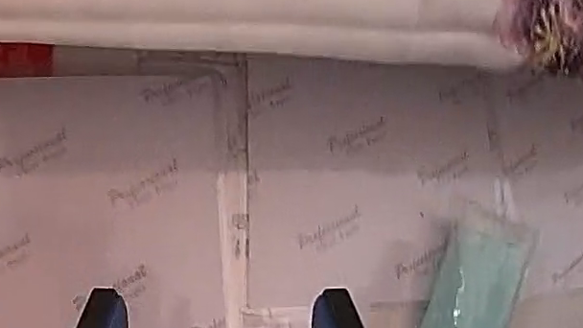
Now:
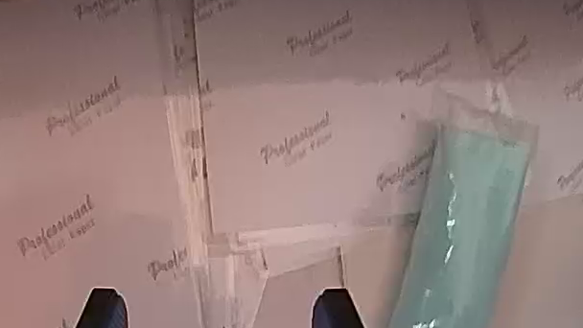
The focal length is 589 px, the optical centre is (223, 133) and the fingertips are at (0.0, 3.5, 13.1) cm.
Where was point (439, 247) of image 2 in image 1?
out of view
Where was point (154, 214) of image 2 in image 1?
[199, 285]
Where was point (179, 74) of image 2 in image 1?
[231, 162]
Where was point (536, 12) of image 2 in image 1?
[545, 124]
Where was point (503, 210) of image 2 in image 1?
[503, 301]
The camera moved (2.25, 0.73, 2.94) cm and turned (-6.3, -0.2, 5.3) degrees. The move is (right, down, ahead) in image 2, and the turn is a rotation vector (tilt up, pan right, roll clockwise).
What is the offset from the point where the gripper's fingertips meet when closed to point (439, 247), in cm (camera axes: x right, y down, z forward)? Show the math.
Same point in image 1: out of view, so can't triangulate
Depth by eye ≈ 22.8 cm
Right of the camera ≈ 8.9 cm
Down from the camera ≈ 4.7 cm
Offset = (right, down, depth) − fingertips = (8.9, 4.7, 22.8) − (0.0, 3.5, 13.1) = (8.9, 1.2, 9.7) cm
Would the fingertips close on that exact spot? no
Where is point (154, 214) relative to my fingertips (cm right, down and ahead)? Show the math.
Same point in image 1: (199, 285)
Lens distortion: small
With the camera's turn undone = (199, 285) rotated by (6.3, 0.2, -5.3) degrees = (212, 219)
Parallax in x = 212 − 154 = 58 px
Pixels from centre = 212 − 223 = -11 px
Depth = (focal length × move right − pixels from centre × move ahead) ÷ parallax = (589 × 2.25 − (-11) × 2.94) ÷ 58 = (1325.25 − (-32.34)) ÷ 58 = 1357.59 ÷ 58 = 23.4 cm
Right of the camera = (x − centre x) × depth ÷ focal length = (154 − 223) × 23.4 ÷ 589 = -2.7 cm
Down from the camera = (y − centre y) × depth ÷ focal length = (214 − 133) × 23.4 ÷ 589 = 3.2 cm
Offset = (right, down, depth) − fingertips = (-2.7, 3.2, 23.4) − (0.0, 3.5, 13.1) = (-2.7, -0.3, 10.3) cm
Would the fingertips close on that exact spot? no
